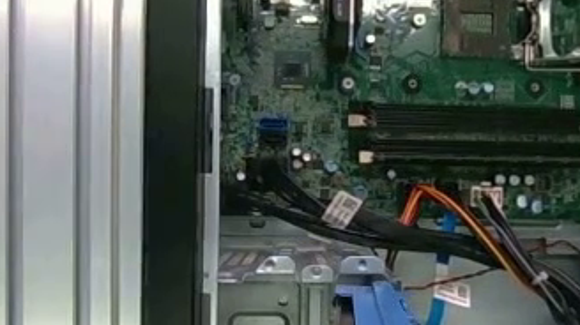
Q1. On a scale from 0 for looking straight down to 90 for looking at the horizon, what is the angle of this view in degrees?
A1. ~3 deg

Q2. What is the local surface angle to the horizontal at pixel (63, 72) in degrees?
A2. ~0 deg

